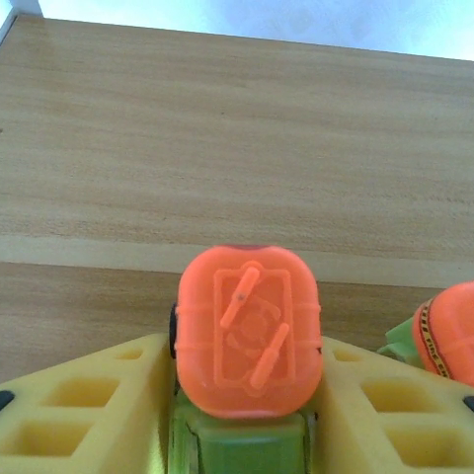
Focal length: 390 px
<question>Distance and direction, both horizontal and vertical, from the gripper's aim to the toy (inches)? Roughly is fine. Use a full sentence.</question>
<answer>The alignment correction needed for the toy in the gripper's frame is 0 inches right and 1 inch up.</answer>
